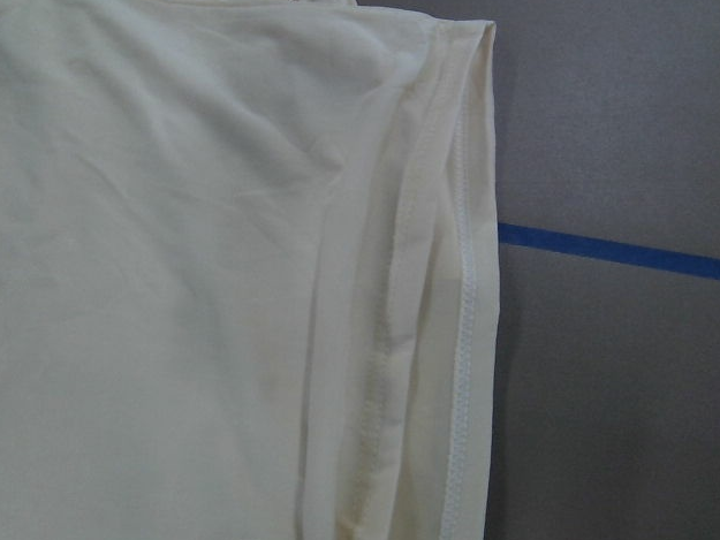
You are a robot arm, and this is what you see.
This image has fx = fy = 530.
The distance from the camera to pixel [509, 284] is 25.8 cm.
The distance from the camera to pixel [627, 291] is 25.2 cm.
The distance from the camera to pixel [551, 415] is 24.5 cm.
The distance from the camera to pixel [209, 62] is 29.3 cm.
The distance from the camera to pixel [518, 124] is 27.6 cm.
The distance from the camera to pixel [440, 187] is 26.6 cm.
